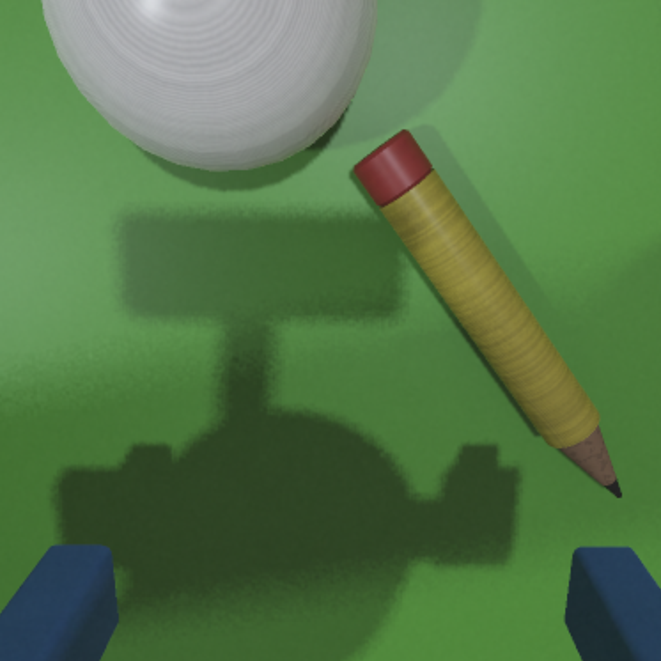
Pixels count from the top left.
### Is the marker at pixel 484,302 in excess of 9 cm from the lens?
yes

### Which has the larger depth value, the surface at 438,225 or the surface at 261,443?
surface at 261,443

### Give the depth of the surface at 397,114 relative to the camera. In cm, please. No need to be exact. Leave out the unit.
16

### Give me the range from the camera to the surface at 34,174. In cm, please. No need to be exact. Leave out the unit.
17

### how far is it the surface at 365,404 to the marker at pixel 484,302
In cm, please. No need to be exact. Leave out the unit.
5

